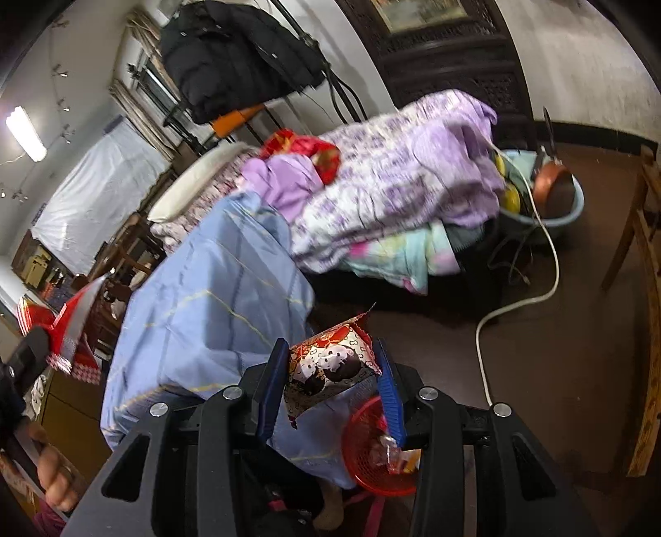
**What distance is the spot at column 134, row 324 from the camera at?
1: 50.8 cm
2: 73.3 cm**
1

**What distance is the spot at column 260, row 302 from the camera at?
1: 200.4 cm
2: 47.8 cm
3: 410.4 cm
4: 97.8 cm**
2

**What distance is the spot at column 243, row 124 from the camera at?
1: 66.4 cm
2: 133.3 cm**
2

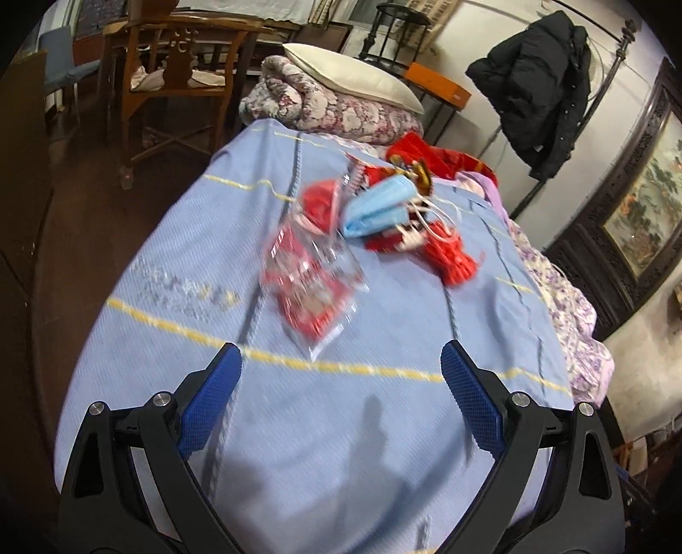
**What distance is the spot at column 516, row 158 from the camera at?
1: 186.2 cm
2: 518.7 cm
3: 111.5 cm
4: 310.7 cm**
3

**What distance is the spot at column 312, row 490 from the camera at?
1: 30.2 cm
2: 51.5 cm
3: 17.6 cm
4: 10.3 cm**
4

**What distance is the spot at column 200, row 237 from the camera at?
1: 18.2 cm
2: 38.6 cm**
1

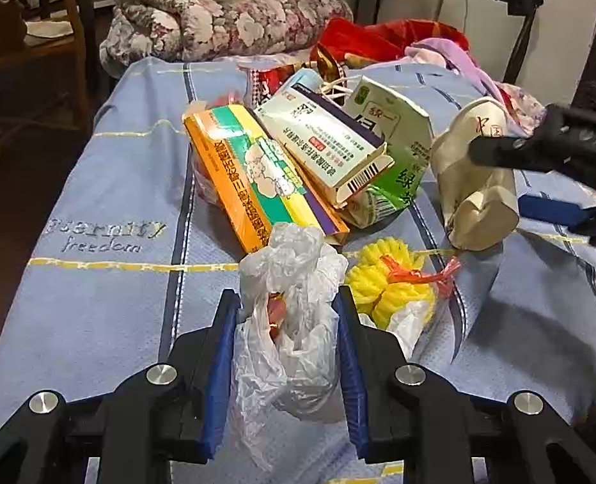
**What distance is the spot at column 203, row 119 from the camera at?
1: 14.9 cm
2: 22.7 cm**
2

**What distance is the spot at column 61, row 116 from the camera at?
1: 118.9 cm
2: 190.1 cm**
1

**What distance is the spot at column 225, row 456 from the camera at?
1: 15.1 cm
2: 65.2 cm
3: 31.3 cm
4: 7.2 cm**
1

